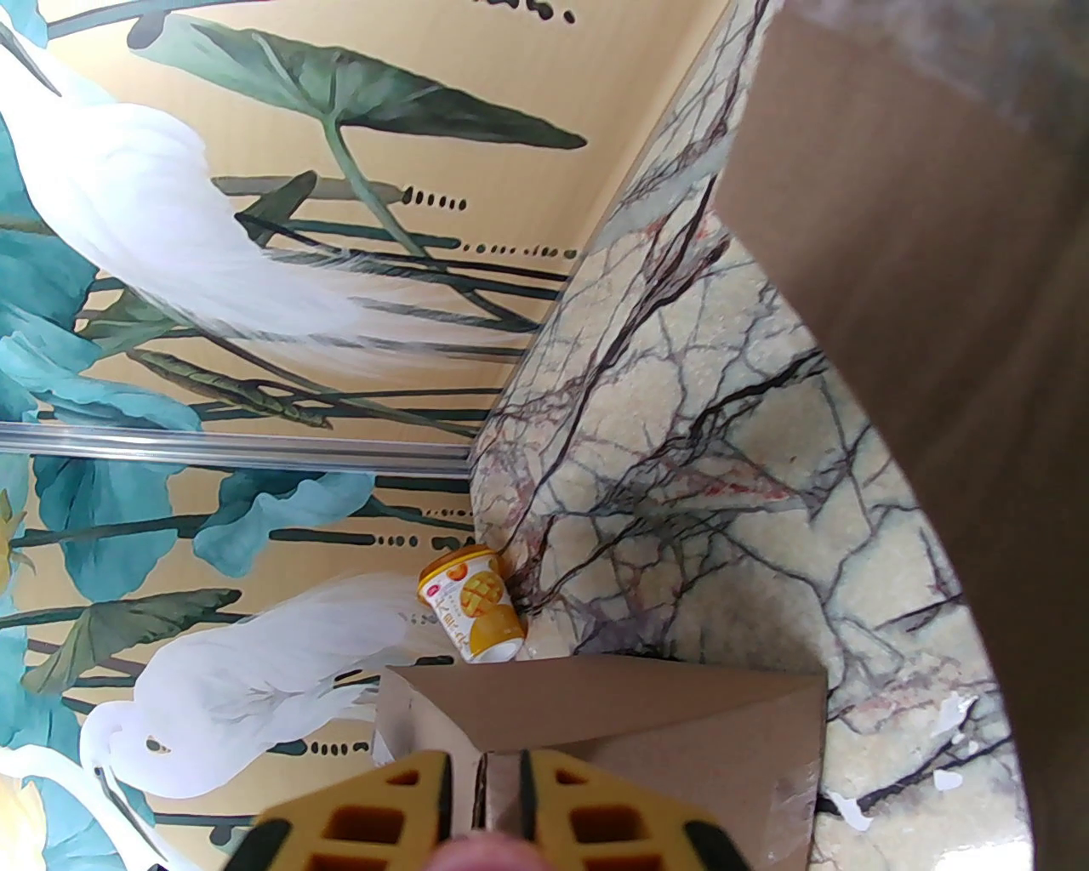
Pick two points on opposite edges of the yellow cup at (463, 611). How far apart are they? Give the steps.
True size ≈ 7.6 cm
Edge pixels: (439, 620), (509, 596)
Size in pixels = √((509 - 439)² + (620 - 596)²) = 74 px
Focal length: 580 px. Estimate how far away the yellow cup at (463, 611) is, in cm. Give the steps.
Distance = focal length · true size / size in pixels = 580 · 7.6 / 74 = 59.6 cm
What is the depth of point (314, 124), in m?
0.36
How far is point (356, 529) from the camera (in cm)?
76.5
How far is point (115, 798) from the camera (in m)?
0.48
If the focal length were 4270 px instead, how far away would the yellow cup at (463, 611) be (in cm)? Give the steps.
Distance = focal length · true size / size in pixels = 4270 · 7.6 / 74 = 438.5 cm
